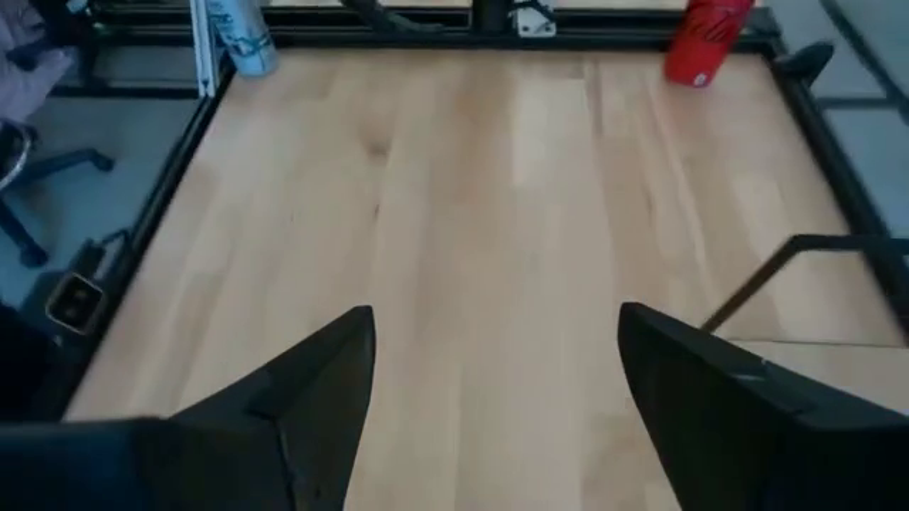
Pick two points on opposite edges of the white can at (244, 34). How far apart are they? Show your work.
Real size ≈ 5.4 cm
Endpoints: (225, 42), (266, 26)
Apparent size = √((266 - 225)² + (42 - 26)²) = 44 px
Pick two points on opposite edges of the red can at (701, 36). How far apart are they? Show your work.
Real size ≈ 6.0 cm
Endpoints: (681, 28), (731, 48)
Apparent size = √((731 - 681)² + (48 - 28)²) = 54 px
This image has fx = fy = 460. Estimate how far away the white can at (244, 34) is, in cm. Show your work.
Depth = focal length · real size / apparent size = 460 · 5.4 / 44 = 56.5 cm
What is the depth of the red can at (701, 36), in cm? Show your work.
Depth = focal length · real size / apparent size = 460 · 6.0 / 54 = 51.1 cm
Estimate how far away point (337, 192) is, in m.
0.503
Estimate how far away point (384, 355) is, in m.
0.400
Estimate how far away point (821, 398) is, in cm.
6.1
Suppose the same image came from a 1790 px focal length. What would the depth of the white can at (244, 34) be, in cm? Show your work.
Depth = focal length · real size / apparent size = 1790 · 5.4 / 44 = 219.7 cm
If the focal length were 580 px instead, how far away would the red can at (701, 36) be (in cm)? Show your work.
Depth = focal length · real size / apparent size = 580 · 6.0 / 54 = 64.4 cm
